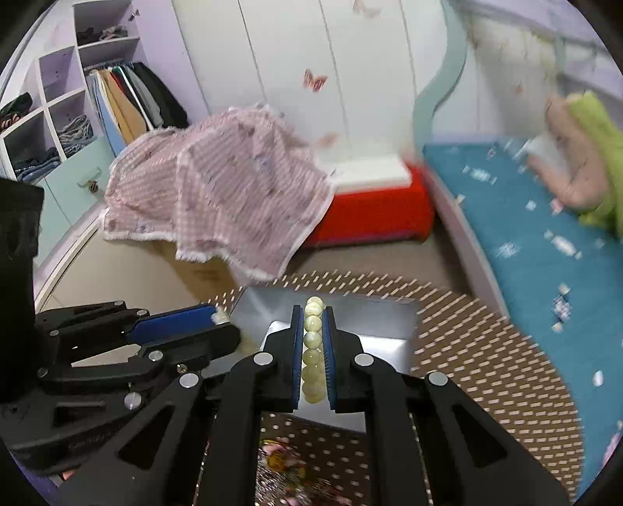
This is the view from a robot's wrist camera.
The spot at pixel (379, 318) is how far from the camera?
around 6.3 in
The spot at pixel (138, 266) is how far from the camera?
around 32.1 in
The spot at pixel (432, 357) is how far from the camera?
around 7.0 in
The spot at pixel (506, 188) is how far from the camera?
around 28.9 in
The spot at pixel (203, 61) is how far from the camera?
around 35.6 in
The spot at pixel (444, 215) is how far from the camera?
around 35.7 in
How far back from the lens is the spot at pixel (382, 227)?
around 46.1 in
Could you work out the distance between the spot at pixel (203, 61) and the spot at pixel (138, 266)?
around 44.3 in
